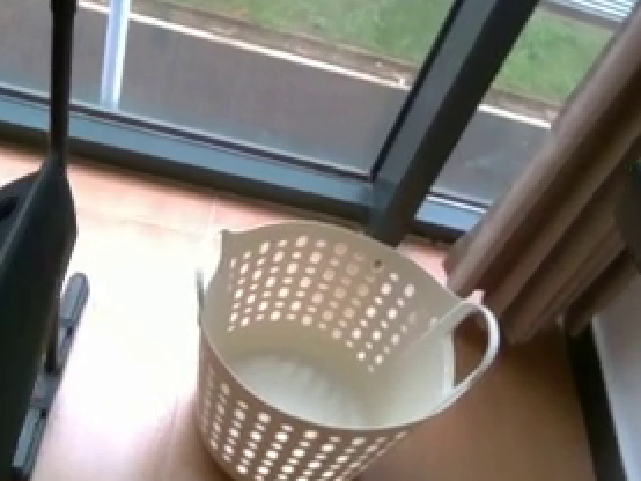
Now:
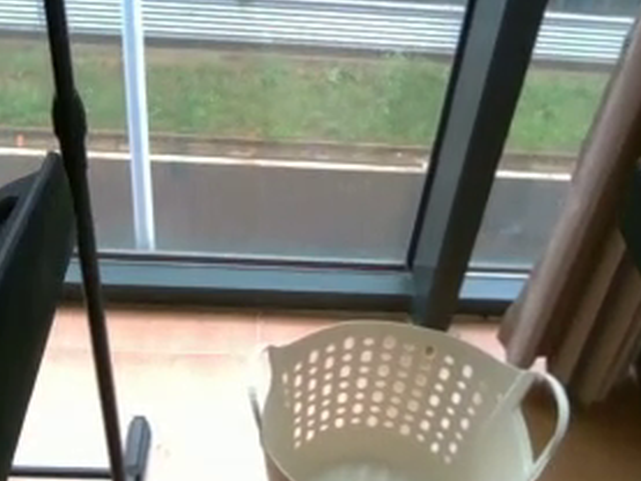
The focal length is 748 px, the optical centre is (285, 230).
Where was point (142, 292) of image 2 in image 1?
[103, 151]
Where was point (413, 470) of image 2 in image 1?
[336, 372]
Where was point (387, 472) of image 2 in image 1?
[311, 370]
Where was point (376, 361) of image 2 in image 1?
[323, 264]
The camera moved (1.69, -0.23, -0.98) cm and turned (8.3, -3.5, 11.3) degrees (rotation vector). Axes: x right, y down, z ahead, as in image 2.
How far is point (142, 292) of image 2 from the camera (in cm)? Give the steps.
Same point in image 1: (103, 151)
Lens distortion: small
With the camera's turn undone = (103, 151) rotated by (-8.3, 3.5, -11.3) degrees = (150, 291)
Shift in x = 150 - 142 = 8 px, too small to triangulate
Estimated depth ≈ 171.0 cm
